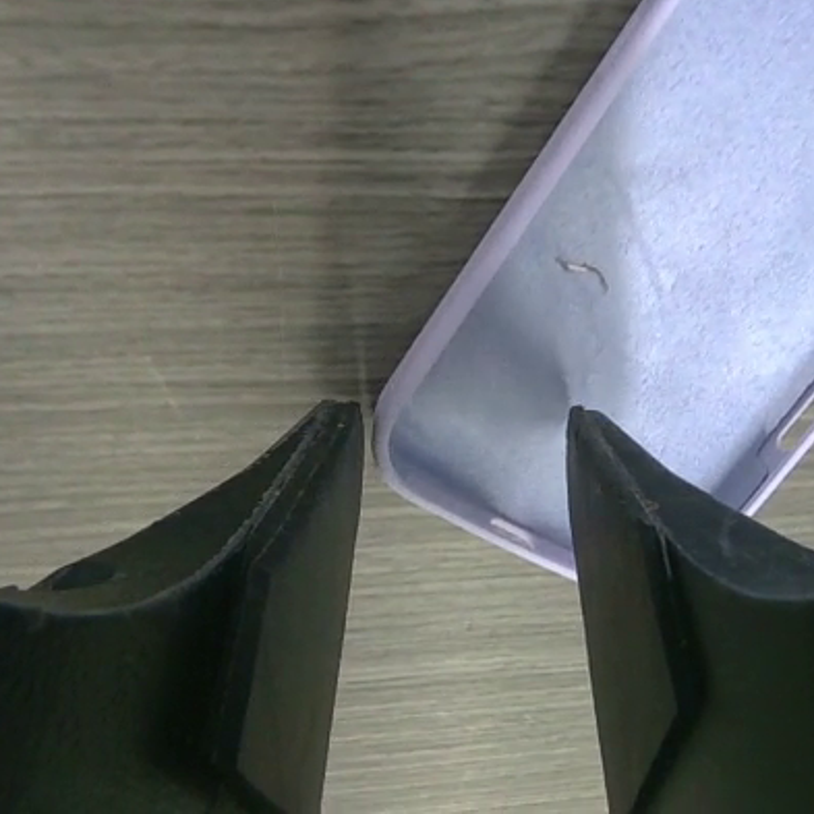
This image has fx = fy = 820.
Which way is the phone case at (752, 201) from the gripper, left or right? Answer: right
From this vantage point, how far off is the phone case at (752, 201) in cm? Answer: 14.7
